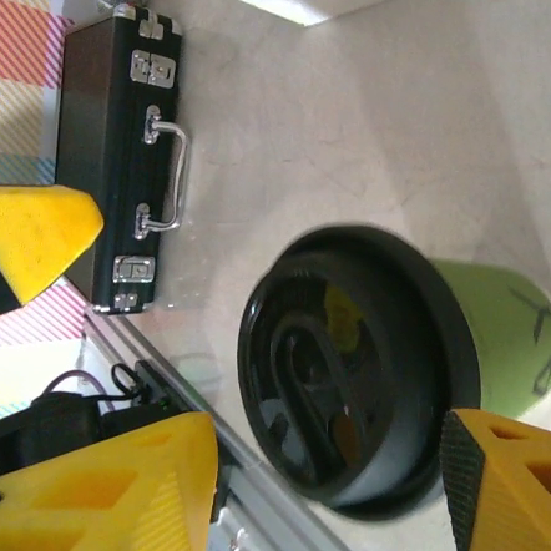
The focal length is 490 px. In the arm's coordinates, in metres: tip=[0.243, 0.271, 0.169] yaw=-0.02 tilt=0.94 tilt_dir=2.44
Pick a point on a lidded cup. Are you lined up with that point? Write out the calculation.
Lidded cup: at (359, 383)
Spot straight below the gripper: (466, 398)
Error right in the image ≈ -0.022 m
Error up in the image ≈ 0.004 m
Image right, in the arm's axes = (cos(yaw), sin(yaw)) = (cos(-0.02), sin(-0.02)) = (1.000, -0.020)
Image up, in the arm's axes = (-sin(yaw), cos(yaw)) = (0.020, 1.000)
Move = error right * image right + error up * image up = -0.022 * (1.000, -0.020) + 0.004 * (0.020, 1.000) = (-0.022, 0.004) m
Target = tip + move = (0.243, 0.271) + (-0.022, 0.004) = (0.221, 0.275) m
Distance to move = sqrt((-0.022)^2 + 0.004^2) = 0.022 m
Lined up (within 0.02 m)? 0.022 >= 0.02, so no
